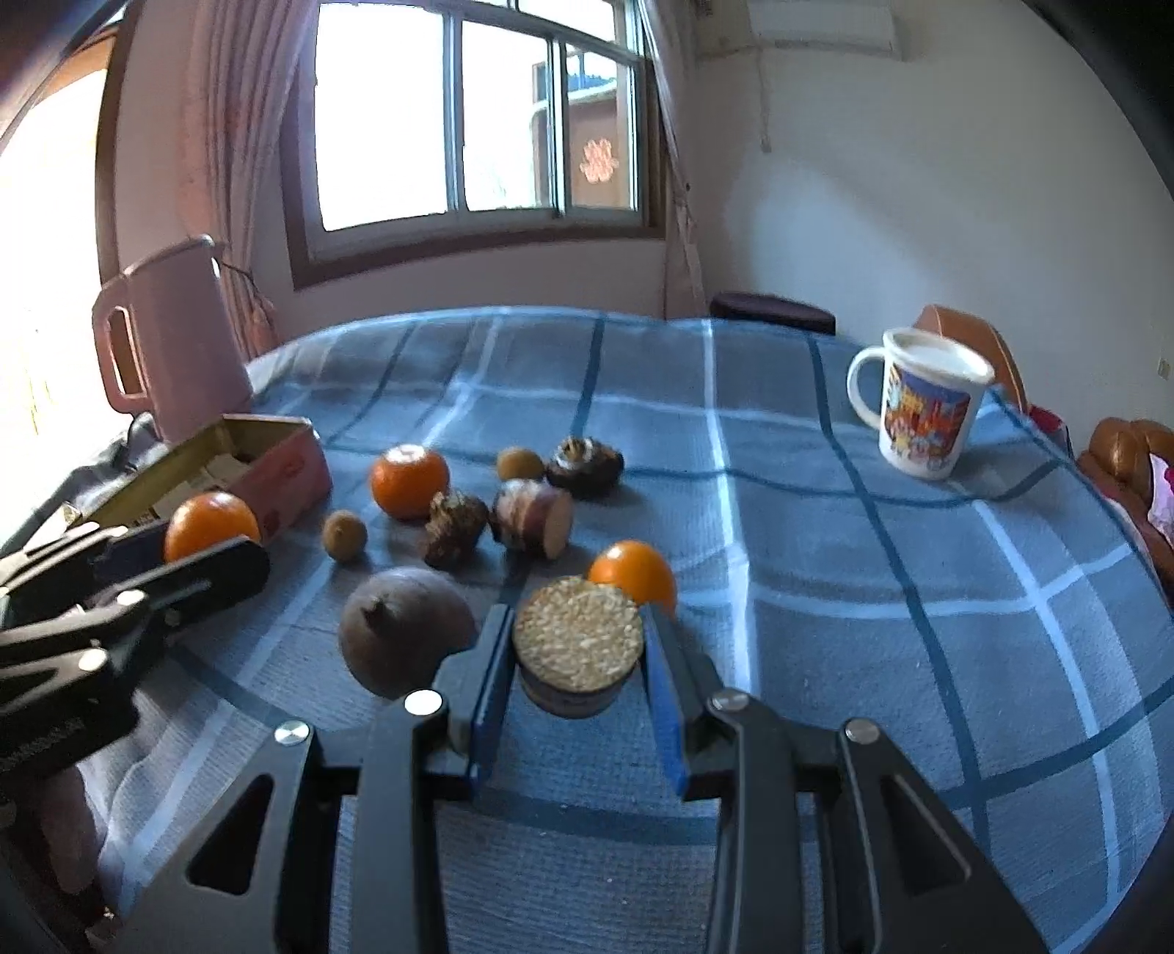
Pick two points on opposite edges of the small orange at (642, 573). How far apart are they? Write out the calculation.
Physical size ≈ 3.4 cm
Endpoints: (601, 553), (676, 591)
Apparent size = √((676 − 601)² + (591 − 553)²) = 84 px
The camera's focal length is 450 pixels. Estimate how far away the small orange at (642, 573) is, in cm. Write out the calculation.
Depth = focal length × physical size / apparent size = 450 × 3.4 / 84 = 18.2 cm
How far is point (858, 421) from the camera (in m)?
0.335
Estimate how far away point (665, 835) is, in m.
0.109
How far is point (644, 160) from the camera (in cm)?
181.5
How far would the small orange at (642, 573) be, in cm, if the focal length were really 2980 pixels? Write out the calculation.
Depth = focal length × physical size / apparent size = 2980 × 3.4 / 84 = 120.6 cm
